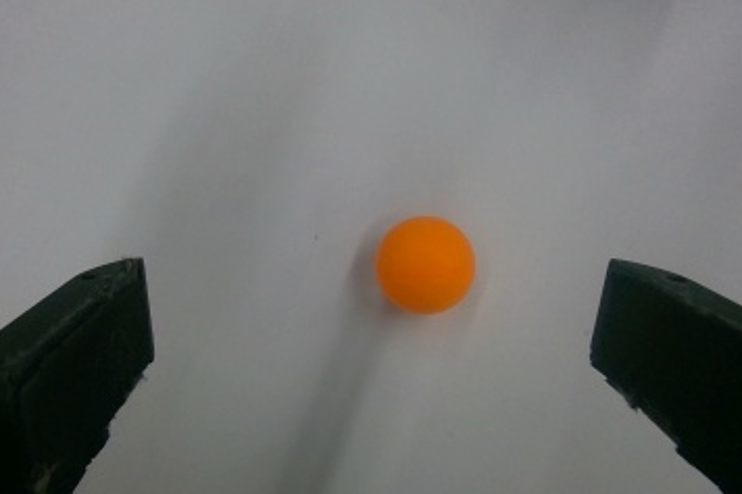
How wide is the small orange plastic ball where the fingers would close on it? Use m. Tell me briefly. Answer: Best guess: 0.04 m.
